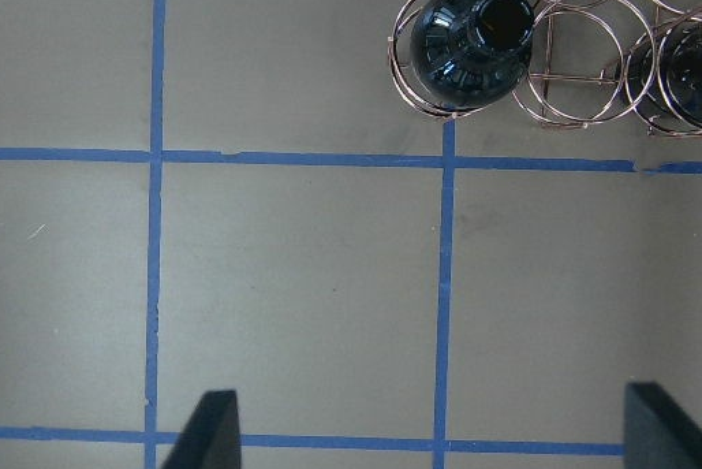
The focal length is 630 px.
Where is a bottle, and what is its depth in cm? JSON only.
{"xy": [473, 32], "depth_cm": 27.4}
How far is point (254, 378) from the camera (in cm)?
53.3
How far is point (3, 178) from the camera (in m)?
0.531
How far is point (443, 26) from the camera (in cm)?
34.3
